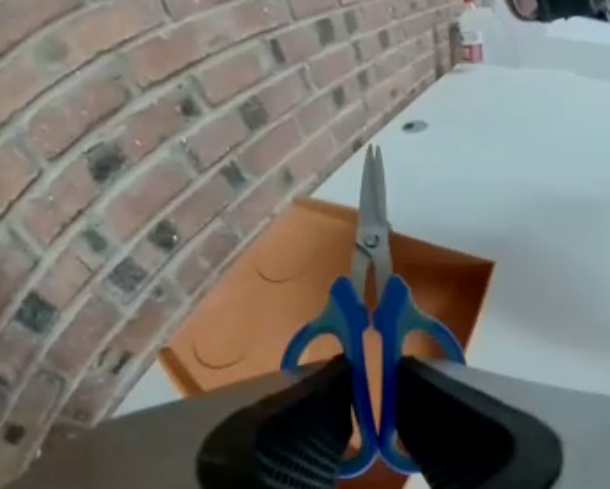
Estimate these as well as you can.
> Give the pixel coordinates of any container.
(249,308)
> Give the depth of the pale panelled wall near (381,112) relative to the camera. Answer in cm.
I can't see the pale panelled wall here.
